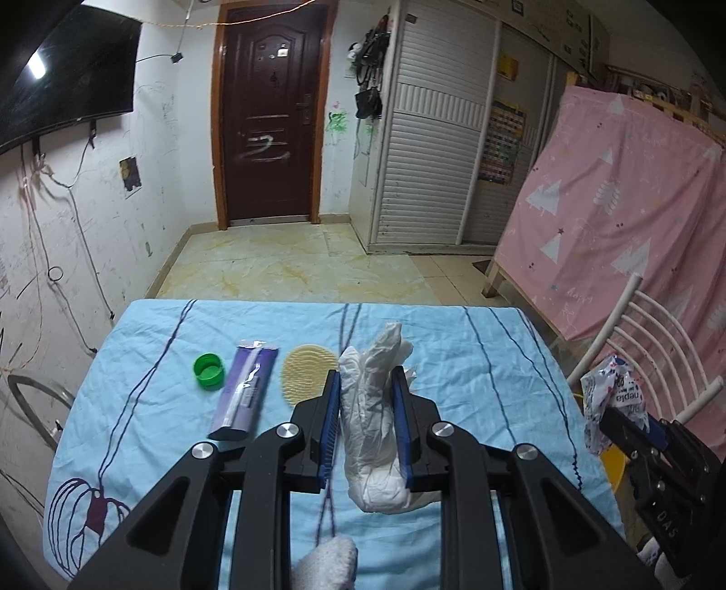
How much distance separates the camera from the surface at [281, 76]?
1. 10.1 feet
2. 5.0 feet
2.
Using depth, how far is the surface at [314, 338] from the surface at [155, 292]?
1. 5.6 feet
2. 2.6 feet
1.
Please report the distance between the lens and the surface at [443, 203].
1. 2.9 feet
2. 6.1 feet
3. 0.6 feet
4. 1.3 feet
2.
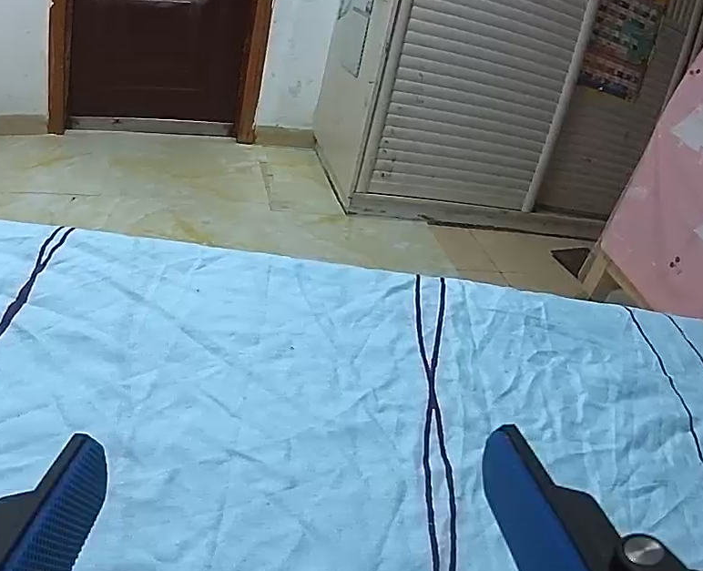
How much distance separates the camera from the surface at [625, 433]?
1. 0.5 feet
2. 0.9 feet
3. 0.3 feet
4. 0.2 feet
2.
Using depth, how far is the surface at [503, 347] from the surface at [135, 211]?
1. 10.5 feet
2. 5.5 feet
2.
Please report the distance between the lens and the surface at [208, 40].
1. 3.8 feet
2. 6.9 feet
2.
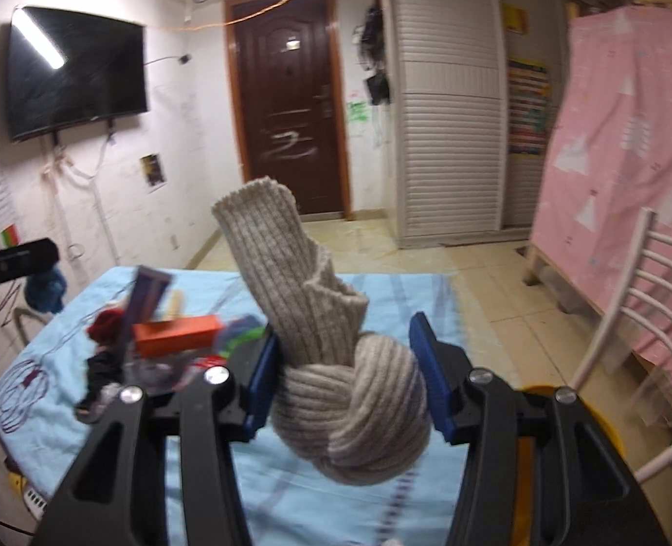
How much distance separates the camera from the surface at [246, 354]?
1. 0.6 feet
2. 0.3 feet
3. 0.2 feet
2.
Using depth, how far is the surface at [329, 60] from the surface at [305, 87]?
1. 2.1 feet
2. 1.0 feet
2.
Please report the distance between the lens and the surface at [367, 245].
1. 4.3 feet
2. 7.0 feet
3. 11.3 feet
2.
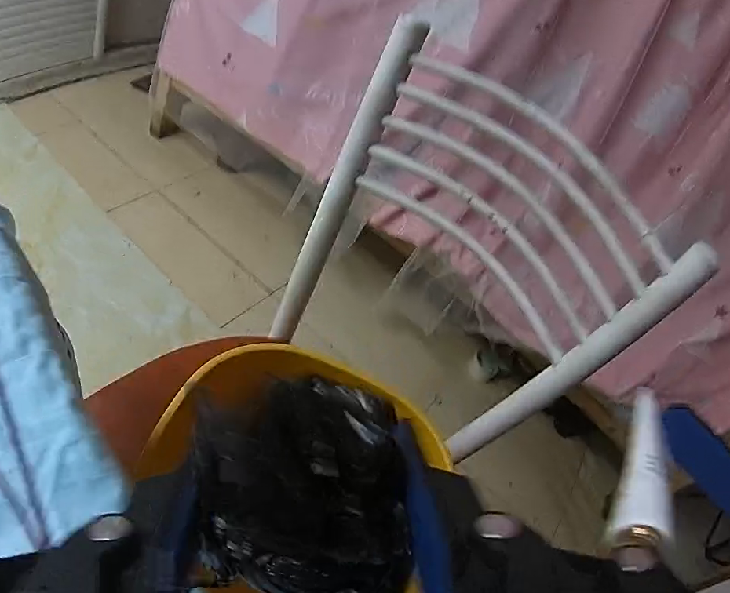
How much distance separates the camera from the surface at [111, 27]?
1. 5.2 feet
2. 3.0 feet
1.
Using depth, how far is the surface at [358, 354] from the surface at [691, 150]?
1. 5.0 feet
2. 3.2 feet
2.
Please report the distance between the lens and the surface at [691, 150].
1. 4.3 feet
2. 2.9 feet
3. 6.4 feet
2.
